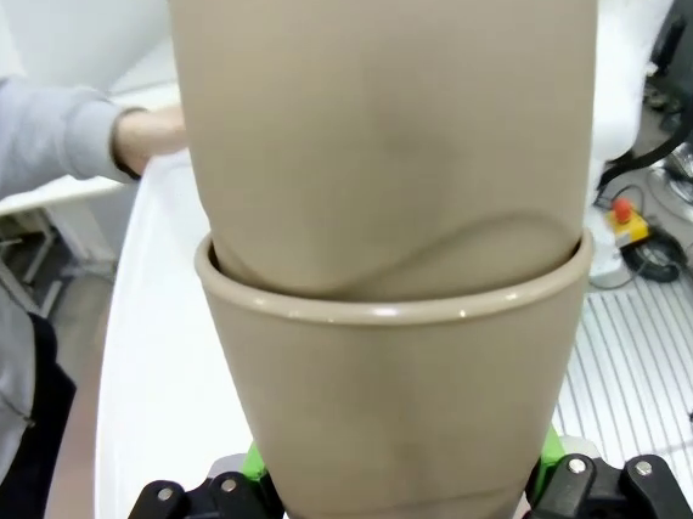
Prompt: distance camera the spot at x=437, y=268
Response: 0.063 m

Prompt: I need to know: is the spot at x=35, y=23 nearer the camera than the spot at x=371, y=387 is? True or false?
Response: false

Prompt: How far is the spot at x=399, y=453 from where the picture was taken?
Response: 0.073 m

